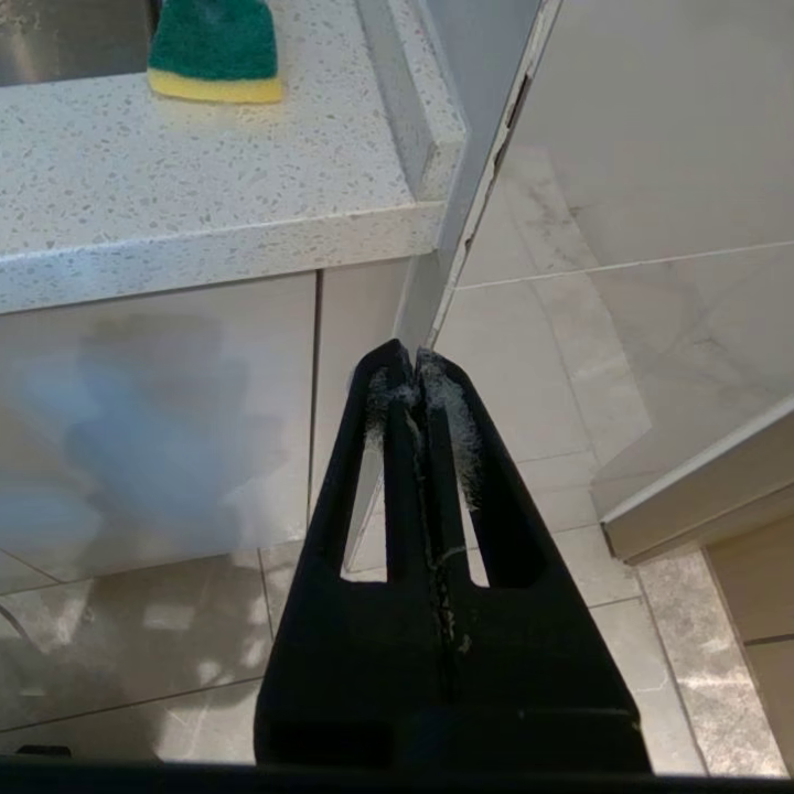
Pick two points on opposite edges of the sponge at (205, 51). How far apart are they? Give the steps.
Real span ≈ 5.5 cm
Endpoints: (150, 51), (276, 51)
Span in the image = 276 - 150 = 126 px
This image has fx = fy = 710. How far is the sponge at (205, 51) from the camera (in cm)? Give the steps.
Depth = focal length * real span / span in the image = 710 * 5.5 / 126 = 31.0 cm
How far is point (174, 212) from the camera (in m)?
0.299
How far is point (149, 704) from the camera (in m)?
0.912
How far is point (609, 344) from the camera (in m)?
0.439
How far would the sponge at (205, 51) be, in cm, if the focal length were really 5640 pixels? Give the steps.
Depth = focal length * real span / span in the image = 5640 * 5.5 / 126 = 246.2 cm
